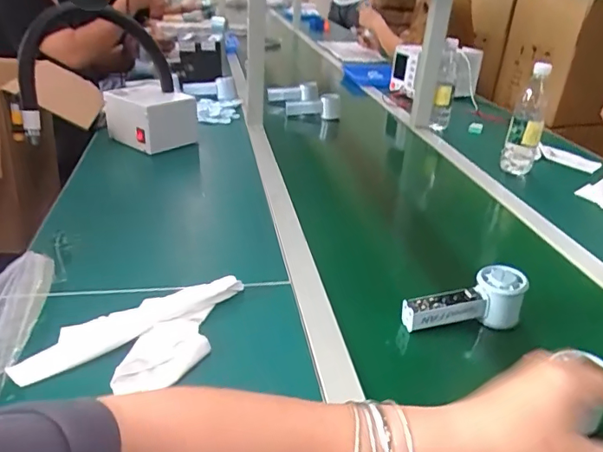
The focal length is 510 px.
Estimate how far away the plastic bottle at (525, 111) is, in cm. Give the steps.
Edges: (545, 61), (512, 175)
True size ≈ 25.1 cm
Apparent size = √((545 - 512)² + (175 - 61)²) = 119 px
Distance from the camera = focal length · true size / apparent size = 510 · 25.1 / 119 = 107.6 cm
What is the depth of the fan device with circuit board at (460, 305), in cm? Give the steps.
Edges: (402, 302), (524, 298)
True size ≈ 15.0 cm
Apparent size = √((524 - 402)² + (302 - 298)²) = 122 px
Distance from the camera = focal length · true size / apparent size = 510 · 15.0 / 122 = 62.7 cm
